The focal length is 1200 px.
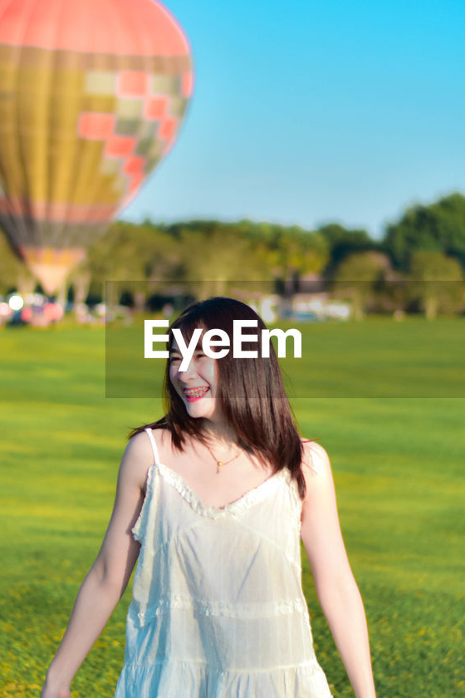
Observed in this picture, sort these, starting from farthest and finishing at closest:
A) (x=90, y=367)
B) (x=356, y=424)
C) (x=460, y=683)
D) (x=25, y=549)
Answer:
(x=90, y=367) → (x=356, y=424) → (x=25, y=549) → (x=460, y=683)

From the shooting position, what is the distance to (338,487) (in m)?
12.6

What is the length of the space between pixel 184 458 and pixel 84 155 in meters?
33.8

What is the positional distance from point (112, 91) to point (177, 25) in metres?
3.77

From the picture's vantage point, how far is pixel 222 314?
2906 mm

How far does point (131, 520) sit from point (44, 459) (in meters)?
10.9

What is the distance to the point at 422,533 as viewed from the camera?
32.7 ft

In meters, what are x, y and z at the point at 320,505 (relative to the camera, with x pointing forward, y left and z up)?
(2.93, -0.22, -0.38)

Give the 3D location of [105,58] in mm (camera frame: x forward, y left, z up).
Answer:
(34995, 3732, 8499)

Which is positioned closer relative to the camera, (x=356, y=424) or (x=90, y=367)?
(x=356, y=424)

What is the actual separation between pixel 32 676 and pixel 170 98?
3146 centimetres

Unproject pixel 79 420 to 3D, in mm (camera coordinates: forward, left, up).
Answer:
(17925, 2293, -1075)

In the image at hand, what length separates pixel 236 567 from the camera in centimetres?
289

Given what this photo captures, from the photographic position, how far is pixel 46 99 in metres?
35.2

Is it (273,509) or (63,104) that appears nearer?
(273,509)

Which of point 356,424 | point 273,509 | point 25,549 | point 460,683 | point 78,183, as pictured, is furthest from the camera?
point 78,183

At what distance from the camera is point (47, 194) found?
121 feet

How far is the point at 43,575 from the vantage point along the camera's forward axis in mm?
8000

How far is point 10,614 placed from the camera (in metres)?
7.02

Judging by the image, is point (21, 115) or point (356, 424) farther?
point (21, 115)

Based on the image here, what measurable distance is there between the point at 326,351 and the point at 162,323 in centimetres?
3729

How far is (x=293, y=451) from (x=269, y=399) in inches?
5.5

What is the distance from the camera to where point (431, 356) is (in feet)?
124
